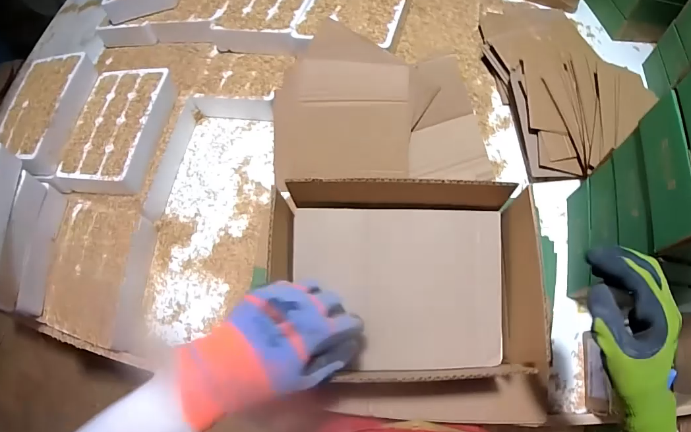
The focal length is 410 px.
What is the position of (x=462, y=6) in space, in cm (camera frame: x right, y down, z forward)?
(23.9, -46.4, 77.3)

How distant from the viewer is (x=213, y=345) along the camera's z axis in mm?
281

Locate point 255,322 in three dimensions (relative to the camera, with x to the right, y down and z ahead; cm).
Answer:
(-6.9, 7.8, 29.1)

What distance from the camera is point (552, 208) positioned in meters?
0.681

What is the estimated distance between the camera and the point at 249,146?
2.508ft

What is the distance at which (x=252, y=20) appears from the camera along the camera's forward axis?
0.696 m

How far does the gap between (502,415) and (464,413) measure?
5.5cm

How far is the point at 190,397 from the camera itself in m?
0.259

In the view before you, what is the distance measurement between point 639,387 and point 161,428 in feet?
1.195

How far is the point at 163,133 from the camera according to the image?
0.697 metres

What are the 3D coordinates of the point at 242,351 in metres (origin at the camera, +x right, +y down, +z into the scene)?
(-0.078, 0.098, 0.281)

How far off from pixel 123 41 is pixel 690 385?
134.5 cm

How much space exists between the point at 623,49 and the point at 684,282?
702 millimetres

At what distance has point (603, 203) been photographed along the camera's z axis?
20.78 inches

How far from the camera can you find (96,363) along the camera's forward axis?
1.478 meters

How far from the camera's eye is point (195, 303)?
0.662m
